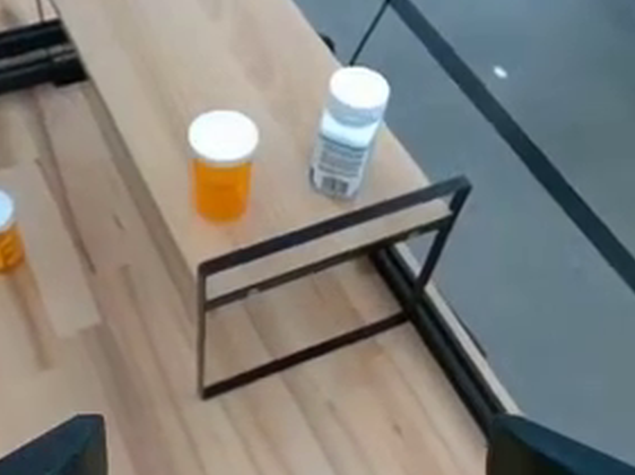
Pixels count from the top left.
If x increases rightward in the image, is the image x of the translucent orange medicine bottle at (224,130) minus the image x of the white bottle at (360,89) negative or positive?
Negative.

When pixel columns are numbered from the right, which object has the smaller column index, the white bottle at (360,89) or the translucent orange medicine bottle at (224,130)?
The white bottle.

